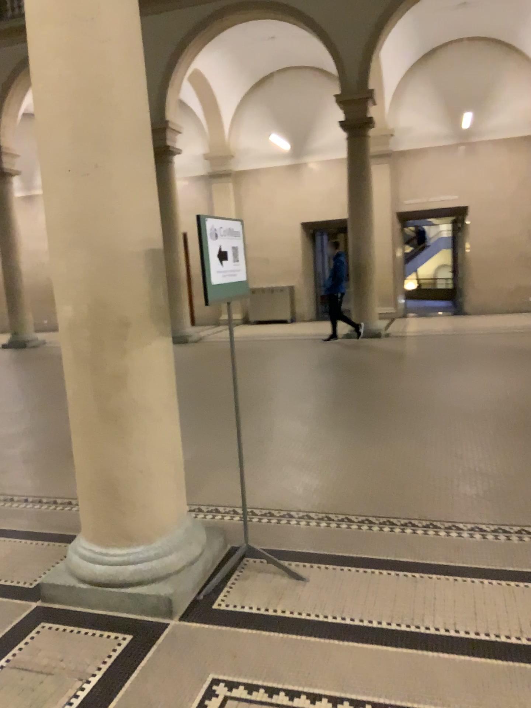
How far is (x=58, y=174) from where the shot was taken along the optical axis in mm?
2645

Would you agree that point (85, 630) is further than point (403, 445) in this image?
No

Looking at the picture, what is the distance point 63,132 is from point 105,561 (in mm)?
1992

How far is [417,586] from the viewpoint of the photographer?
2838 mm

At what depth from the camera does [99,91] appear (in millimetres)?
2588

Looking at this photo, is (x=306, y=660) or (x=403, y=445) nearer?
(x=306, y=660)

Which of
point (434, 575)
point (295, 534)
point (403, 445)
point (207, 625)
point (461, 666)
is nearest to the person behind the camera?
point (461, 666)

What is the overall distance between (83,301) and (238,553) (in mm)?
1617

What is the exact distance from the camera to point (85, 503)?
2.84 meters

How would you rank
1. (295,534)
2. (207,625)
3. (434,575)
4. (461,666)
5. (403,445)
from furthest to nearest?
(403,445) > (295,534) > (434,575) > (207,625) > (461,666)

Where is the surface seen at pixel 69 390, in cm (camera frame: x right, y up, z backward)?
(-94, -21, -286)

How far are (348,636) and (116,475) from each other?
126 centimetres

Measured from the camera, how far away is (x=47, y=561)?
3346 mm

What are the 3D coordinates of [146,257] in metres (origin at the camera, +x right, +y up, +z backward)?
(-0.55, 0.41, -2.76)

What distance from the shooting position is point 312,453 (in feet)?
16.0

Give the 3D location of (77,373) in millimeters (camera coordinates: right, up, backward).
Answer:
(-883, -128, -2797)

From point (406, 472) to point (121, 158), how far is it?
2.95 metres

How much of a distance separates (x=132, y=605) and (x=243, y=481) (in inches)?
68.6

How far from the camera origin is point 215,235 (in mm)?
2742

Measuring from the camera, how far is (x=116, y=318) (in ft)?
8.87

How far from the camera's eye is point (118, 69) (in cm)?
259

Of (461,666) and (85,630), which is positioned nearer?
(461,666)

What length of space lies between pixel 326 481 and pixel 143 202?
246cm
